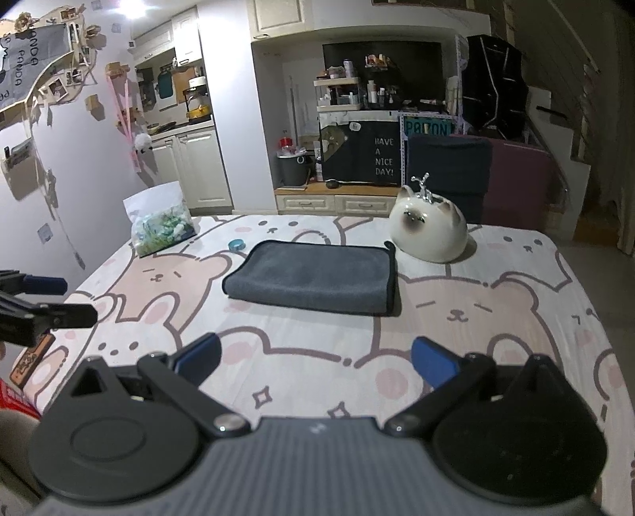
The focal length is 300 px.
estimated depth of pixel (208, 326) (inches): 18.7
more distant: pixel (227, 186) or pixel (218, 265): pixel (227, 186)
depth at pixel (452, 288) (inches): 19.2
